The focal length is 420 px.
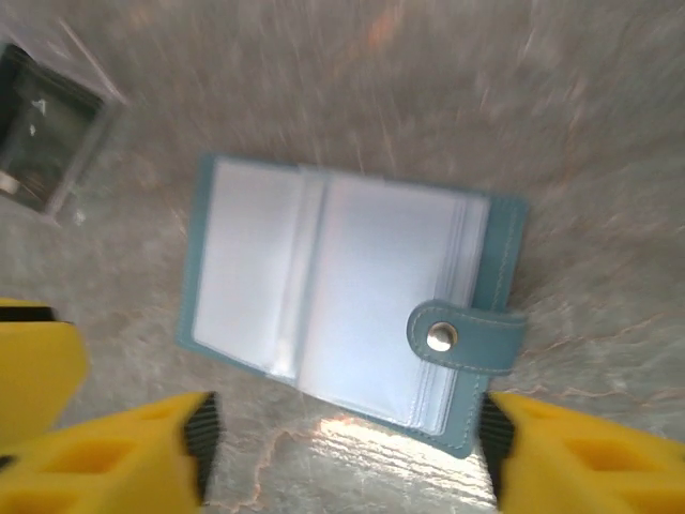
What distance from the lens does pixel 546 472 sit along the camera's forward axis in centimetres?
6.4

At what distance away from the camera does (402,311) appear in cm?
17.0

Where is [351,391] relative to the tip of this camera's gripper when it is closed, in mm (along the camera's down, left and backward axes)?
(24, -2, -87)

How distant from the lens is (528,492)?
7.0cm

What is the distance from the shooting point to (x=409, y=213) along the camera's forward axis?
0.560 ft

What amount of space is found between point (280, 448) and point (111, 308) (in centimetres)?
14.3

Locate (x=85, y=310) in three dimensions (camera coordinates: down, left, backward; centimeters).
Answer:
(3.7, 17.3, -27.5)

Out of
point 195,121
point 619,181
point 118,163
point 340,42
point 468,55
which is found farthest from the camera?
point 118,163

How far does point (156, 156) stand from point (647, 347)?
25.3cm

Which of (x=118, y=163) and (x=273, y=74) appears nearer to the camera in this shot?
(x=273, y=74)

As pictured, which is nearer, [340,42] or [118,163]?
[340,42]

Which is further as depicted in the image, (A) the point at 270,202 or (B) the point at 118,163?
(B) the point at 118,163

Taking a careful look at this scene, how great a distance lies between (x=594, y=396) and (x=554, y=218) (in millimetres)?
65

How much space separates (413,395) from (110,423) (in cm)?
12.0

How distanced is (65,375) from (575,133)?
0.175 m

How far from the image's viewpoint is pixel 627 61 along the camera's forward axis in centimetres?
14.3

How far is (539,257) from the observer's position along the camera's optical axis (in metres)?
0.156

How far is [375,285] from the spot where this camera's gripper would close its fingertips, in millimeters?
86

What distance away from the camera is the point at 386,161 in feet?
0.597

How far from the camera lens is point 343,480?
19.2cm

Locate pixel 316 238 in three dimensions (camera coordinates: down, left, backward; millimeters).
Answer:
(-7, 14, -188)

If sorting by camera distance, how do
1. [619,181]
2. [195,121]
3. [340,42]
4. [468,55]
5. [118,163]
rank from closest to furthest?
[619,181] → [468,55] → [340,42] → [195,121] → [118,163]

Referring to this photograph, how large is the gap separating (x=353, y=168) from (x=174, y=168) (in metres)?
0.113

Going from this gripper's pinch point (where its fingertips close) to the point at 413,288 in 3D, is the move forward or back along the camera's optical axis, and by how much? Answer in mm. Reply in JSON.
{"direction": "forward", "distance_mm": 75}

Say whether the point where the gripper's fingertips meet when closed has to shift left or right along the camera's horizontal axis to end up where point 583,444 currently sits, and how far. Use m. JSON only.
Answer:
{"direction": "right", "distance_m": 0.039}

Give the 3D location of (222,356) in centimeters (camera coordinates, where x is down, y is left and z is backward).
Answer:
(5.2, 6.3, -21.2)

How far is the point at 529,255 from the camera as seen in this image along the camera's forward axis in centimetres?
15.7
